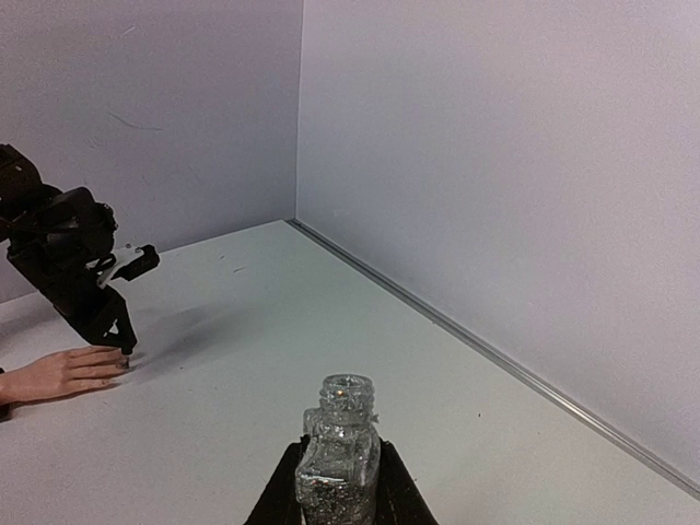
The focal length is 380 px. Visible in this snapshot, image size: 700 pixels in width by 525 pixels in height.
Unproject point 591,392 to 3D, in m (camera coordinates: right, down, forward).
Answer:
(0.359, 0.186, 0.441)

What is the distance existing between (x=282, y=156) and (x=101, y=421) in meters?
0.671

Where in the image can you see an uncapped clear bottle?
(341, 443)

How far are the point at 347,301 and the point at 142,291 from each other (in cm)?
36.7

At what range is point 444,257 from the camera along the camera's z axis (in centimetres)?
60.7

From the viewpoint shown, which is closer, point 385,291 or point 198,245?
point 385,291

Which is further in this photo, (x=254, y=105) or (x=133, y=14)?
(x=254, y=105)

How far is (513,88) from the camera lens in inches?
16.83

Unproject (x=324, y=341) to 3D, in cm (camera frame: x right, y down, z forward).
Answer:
(-2.6, 11.5, 54.6)

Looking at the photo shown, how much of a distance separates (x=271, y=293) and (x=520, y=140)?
459mm

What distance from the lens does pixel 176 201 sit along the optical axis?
728mm

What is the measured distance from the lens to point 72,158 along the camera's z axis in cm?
55.1

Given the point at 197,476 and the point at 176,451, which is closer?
the point at 197,476

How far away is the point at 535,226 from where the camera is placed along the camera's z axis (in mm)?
464

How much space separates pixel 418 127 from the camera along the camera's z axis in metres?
0.573

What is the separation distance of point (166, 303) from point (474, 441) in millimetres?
512

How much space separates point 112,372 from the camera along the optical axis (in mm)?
431

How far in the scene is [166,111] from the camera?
2.075 ft
